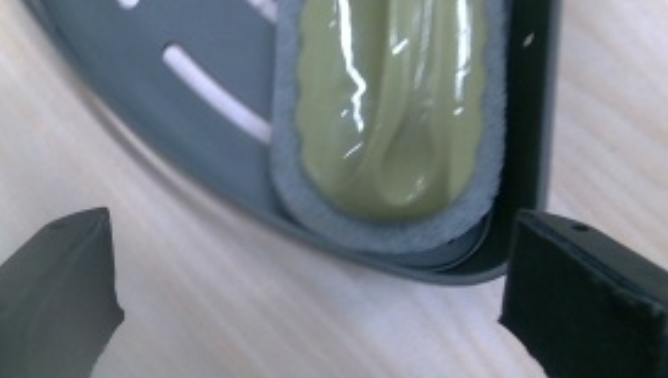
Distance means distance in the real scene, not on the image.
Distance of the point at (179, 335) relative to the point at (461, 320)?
10.8 centimetres
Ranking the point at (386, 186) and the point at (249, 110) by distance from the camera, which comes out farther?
The point at (249, 110)
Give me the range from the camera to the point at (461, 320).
20.9 centimetres
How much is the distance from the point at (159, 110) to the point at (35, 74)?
5.1 centimetres
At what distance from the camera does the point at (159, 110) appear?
19.9 centimetres
